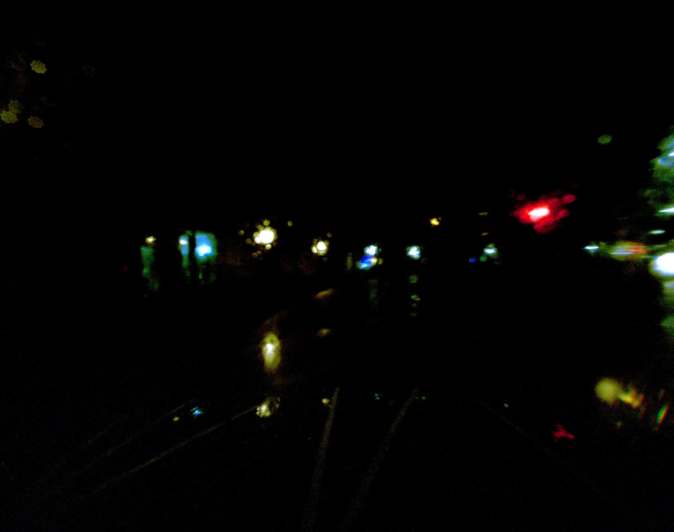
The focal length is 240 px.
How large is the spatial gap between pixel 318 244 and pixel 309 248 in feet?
5.10

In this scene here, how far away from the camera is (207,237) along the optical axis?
14161 millimetres

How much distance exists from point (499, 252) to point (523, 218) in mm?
45169

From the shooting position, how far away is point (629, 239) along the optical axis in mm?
47045

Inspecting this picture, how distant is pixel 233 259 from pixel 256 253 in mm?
2391

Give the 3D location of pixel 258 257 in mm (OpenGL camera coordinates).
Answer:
(-6256, 901, -18449)

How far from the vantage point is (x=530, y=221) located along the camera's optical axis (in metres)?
5.63

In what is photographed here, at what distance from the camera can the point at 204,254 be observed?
1407 centimetres

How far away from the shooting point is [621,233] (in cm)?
4546

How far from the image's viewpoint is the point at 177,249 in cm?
1148

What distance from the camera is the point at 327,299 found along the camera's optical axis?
40.8 feet

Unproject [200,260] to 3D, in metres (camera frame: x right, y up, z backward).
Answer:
(-7.58, 0.42, -13.01)

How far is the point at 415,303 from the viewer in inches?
400

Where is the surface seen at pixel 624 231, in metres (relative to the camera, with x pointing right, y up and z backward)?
(56.33, 7.32, -46.54)

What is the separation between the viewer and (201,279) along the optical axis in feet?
45.6
